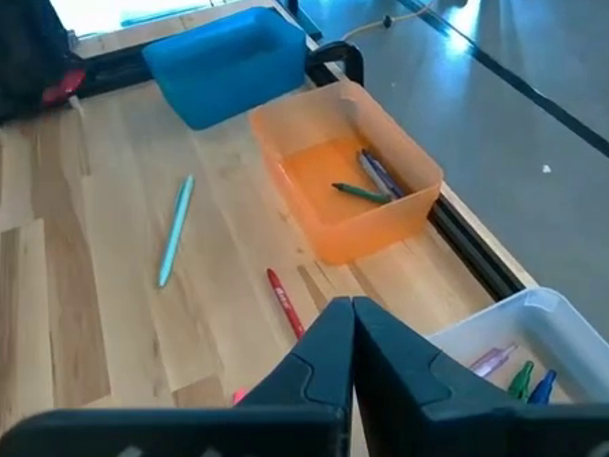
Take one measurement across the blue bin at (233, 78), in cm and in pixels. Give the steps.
Actual size ≈ 19.5 cm
Opposite edges: (163, 92), (303, 32)
Apparent size = √((303 − 163)² + (92 − 32)²) = 152 px
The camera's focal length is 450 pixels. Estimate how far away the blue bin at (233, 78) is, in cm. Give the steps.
Depth = focal length × actual size ÷ apparent size = 450 × 19.5 ÷ 152 = 57.7 cm
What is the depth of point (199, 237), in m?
0.447
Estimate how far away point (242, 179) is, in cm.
49.8
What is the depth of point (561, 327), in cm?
31.8
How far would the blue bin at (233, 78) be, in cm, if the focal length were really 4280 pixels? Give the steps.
Depth = focal length × actual size ÷ apparent size = 4280 × 19.5 ÷ 152 = 549.1 cm
